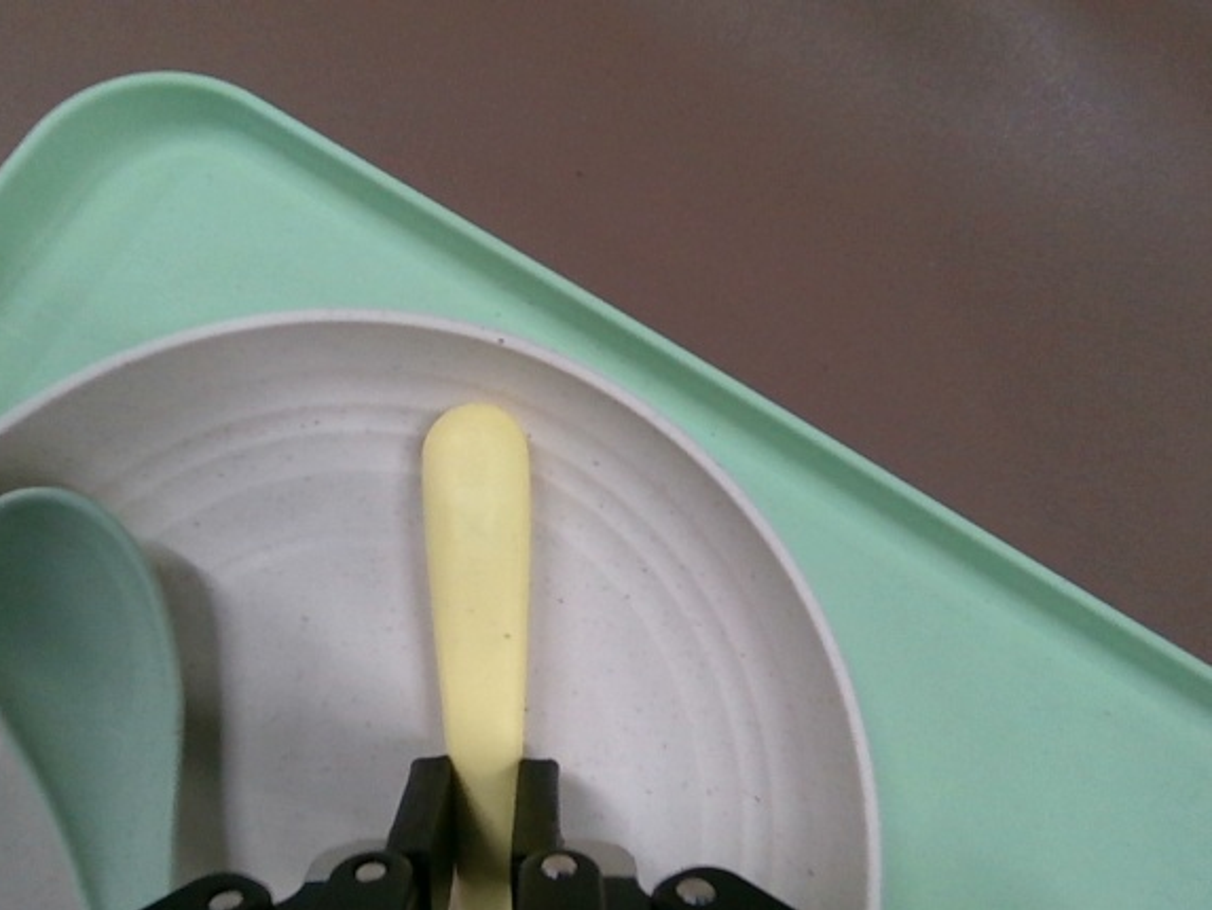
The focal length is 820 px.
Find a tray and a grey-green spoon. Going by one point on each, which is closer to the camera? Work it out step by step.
Tray: at (1039, 731), depth ≈ 18.7 cm
Grey-green spoon: at (62, 633), depth ≈ 15.0 cm
Depths: 15.0 < 18.7
Closer to the camera: grey-green spoon
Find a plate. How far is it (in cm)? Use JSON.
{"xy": [254, 443], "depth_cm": 16.9}
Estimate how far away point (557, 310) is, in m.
0.19
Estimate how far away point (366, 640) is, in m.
0.17
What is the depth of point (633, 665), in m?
0.18
